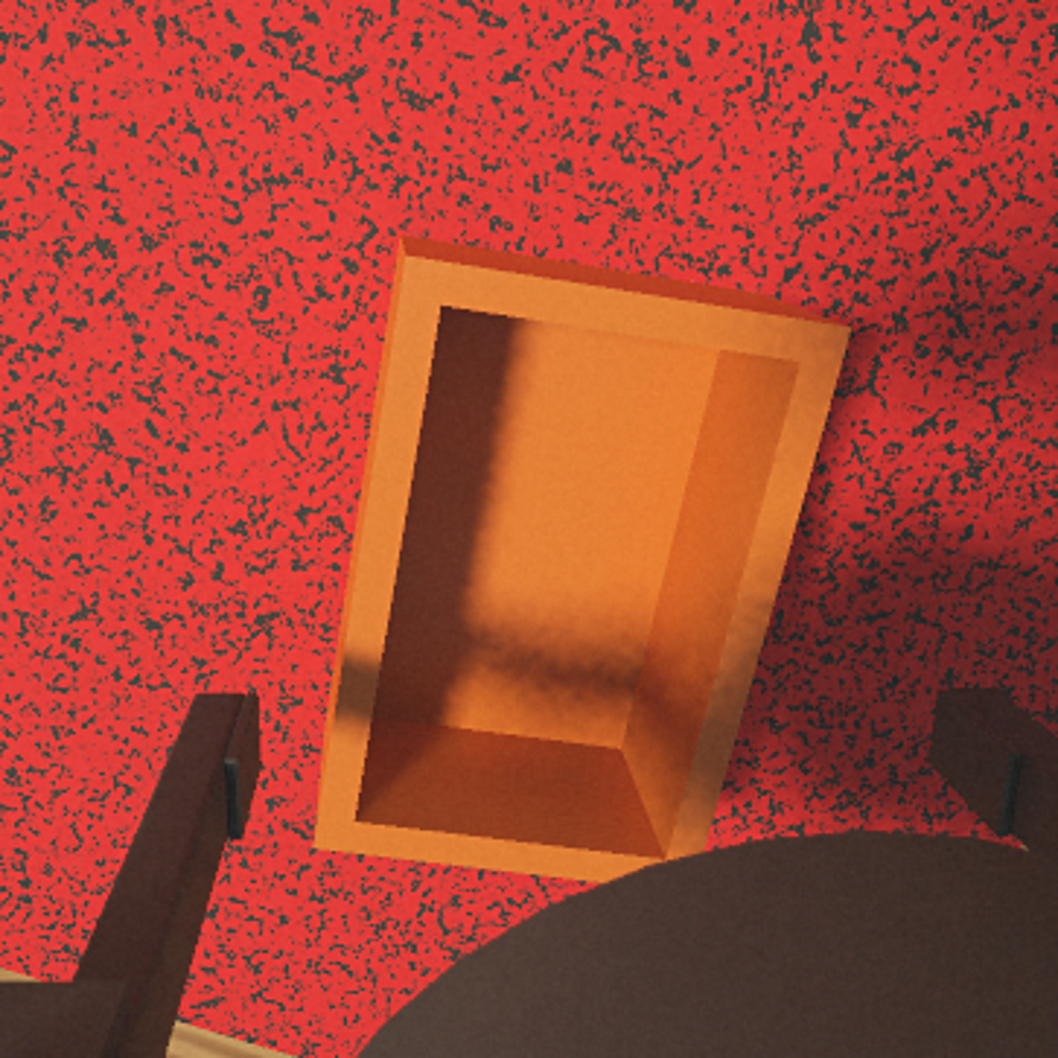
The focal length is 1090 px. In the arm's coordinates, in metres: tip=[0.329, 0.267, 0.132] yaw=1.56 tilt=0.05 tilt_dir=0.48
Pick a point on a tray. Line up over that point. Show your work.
Tray: at (563, 561)
Spot straight below the gripper: (536, 568)
Error right in the image ≈ 0.005 m
Error up in the image ≈ 0.001 m
Image right, in the arm's axes = (cos(yaw), sin(yaw)) = (cos(1.56), sin(1.56)) = (0.011, 1.000)
Image up, in the arm's axes = (-sin(yaw), cos(yaw)) = (-1.000, 0.011)
Move = error right * image right + error up * image up = 0.005 * (0.011, 1.000) + 0.001 * (-1.000, 0.011) = (-0.001, 0.005) m
New position = tip + move = (0.329, 0.267) + (-0.001, 0.005) = (0.328, 0.272) m
Length of the move = sqrt((-0.001)^2 + 0.005^2) = 0.005 m
Lined up already (within 0.02 m)? 0.005 < 0.02, so yes
